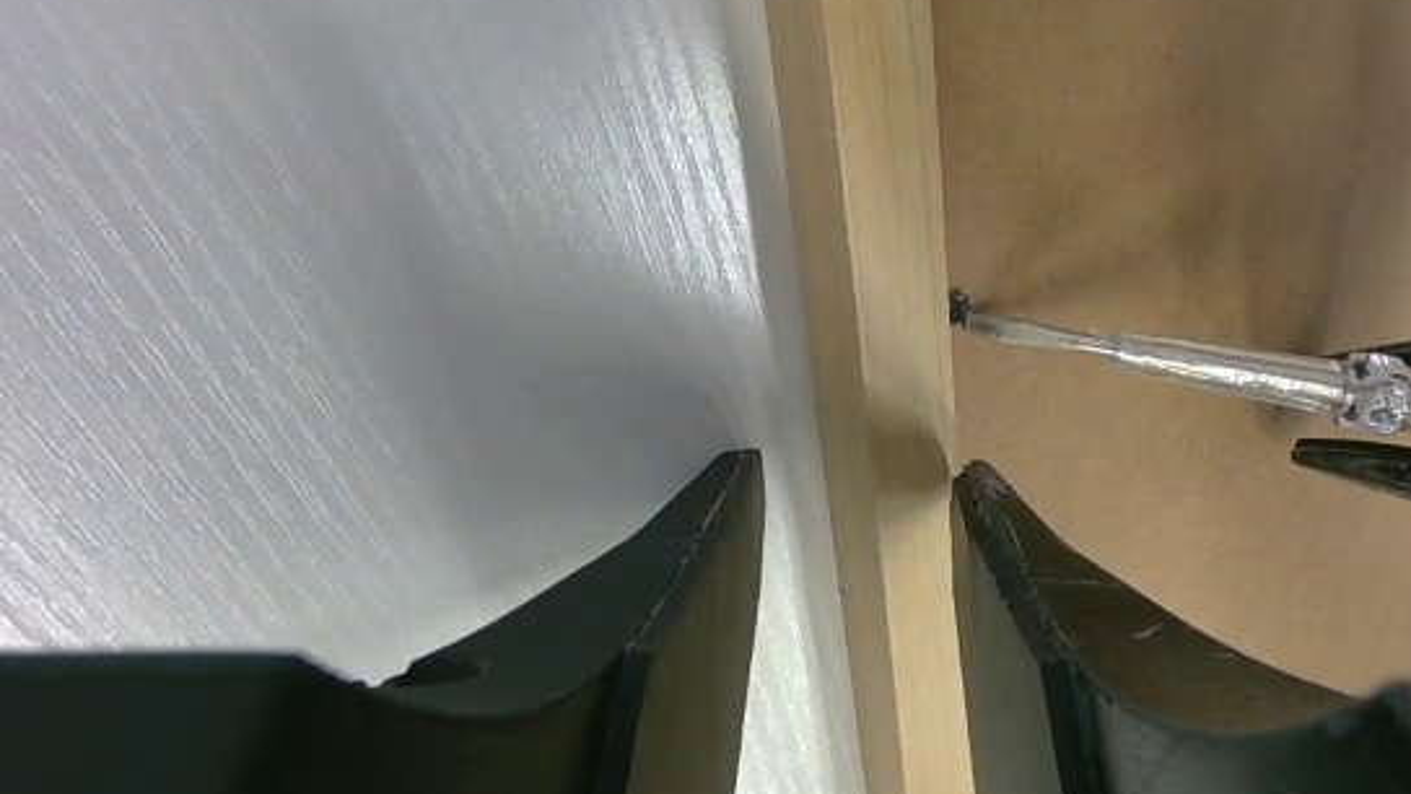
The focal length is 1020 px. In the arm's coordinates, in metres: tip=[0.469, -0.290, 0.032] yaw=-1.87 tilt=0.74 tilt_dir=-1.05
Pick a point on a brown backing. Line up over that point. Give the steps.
Brown backing: at (1282, 94)
Spot straight below the gripper: (848, 486)
Error right in the picture ≈ 0.088 m
Error up in the picture ≈ 0.051 m
Picture right, in the arm's axes = (cos(yaw), sin(yaw)) = (cos(-1.87), sin(-1.87)) = (-0.295, -0.956)
Picture up, in the arm's axes = (-sin(yaw), cos(yaw)) = (0.956, -0.295)
Move = error right * picture right + error up * picture up = 0.088 * (-0.295, -0.956) + 0.051 * (0.956, -0.295) = (0.023, -0.099) m
Target = tip + move = (0.469, -0.290) + (0.023, -0.099) = (0.492, -0.389) m
Length of the move = sqrt(0.023^2 + (-0.099)^2) = 0.102 m
Already lined up (within 0.02 m)? 0.102 >= 0.02, so no
